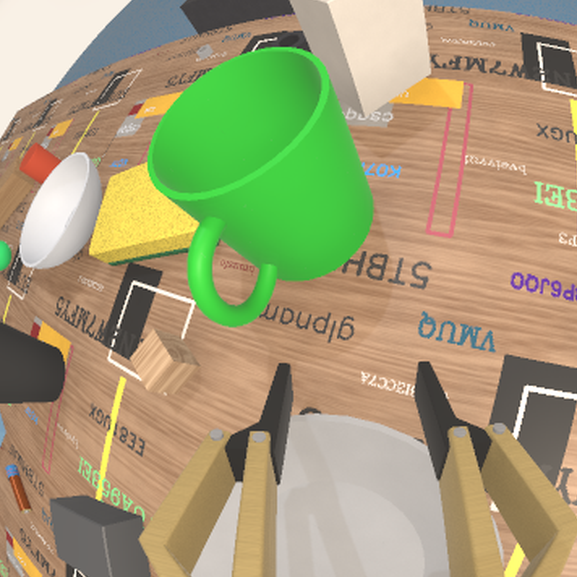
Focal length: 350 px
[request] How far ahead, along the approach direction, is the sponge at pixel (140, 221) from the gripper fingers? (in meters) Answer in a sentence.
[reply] The along-axis distance from the fingertips to the sponge at pixel (140, 221) works out to 0.086m.
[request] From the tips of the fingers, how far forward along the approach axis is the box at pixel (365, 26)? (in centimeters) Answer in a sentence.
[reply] Along where the gripper points, the separation between its tips and the box at pixel (365, 26) is 7.7cm.
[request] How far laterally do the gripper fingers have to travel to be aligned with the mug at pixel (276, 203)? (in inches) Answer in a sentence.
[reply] Taken left-right from the claw, the mug at pixel (276, 203) is located 1.2in left.
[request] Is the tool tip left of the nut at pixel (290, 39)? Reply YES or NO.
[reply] NO
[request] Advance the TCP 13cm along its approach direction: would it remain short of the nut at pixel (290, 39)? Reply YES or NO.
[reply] YES
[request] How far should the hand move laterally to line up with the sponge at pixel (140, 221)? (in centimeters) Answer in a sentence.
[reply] To be in line with the sponge at pixel (140, 221), the fingertips should slide 14.3cm left.
